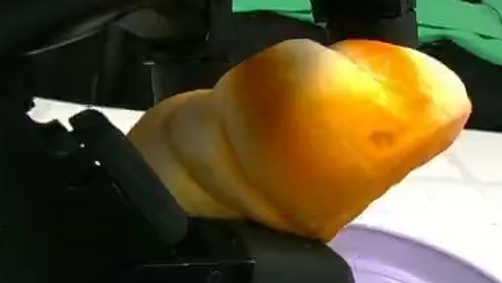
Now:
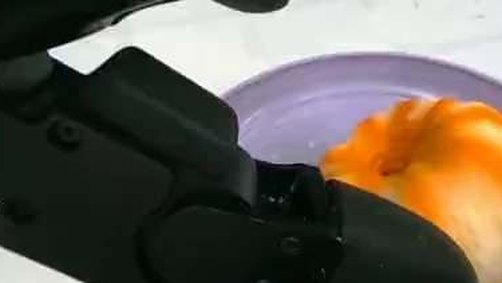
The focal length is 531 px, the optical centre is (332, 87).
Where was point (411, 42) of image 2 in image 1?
[420, 232]
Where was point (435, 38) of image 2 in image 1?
[445, 234]
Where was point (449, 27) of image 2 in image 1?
[460, 227]
